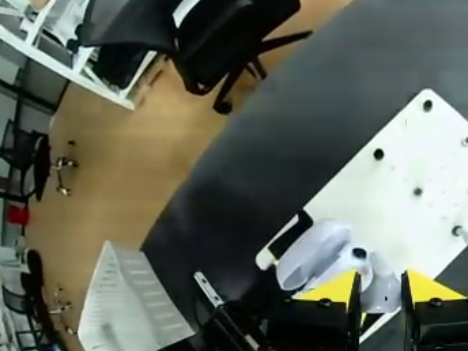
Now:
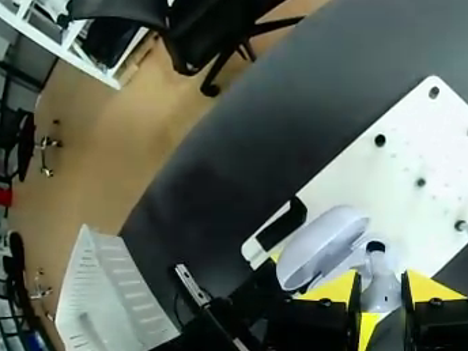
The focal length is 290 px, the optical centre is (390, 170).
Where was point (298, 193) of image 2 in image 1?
[305, 207]
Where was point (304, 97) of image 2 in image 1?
[307, 116]
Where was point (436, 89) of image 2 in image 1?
[429, 102]
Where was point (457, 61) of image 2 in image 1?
[451, 72]
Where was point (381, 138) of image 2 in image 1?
[379, 152]
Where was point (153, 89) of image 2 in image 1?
[166, 107]
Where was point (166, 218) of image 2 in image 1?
[185, 233]
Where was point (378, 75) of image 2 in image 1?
[375, 92]
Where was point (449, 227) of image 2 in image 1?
[447, 233]
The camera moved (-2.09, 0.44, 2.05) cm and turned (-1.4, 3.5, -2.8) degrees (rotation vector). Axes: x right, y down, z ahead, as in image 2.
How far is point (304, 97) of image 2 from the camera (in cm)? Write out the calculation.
In image 1: (307, 116)
Lens distortion: too large to triangulate
Depth by eye ≈ 32.1 cm
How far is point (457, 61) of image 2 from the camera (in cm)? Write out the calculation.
In image 1: (451, 72)
Lens distortion: too large to triangulate
Depth by eye ≈ 32.6 cm
